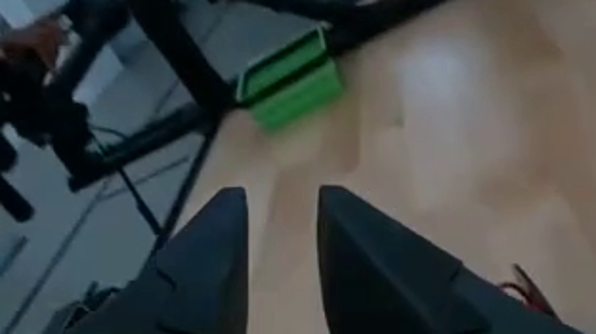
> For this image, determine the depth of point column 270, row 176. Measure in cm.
About 59.9 cm.
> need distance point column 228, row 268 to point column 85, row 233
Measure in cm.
About 310.0 cm.
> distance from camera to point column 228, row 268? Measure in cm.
About 7.6 cm.
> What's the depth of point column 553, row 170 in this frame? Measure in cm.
About 39.6 cm.
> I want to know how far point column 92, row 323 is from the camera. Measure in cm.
About 6.2 cm.
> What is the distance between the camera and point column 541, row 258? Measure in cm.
About 34.6 cm.
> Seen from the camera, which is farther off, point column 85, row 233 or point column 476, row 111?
Point column 85, row 233.
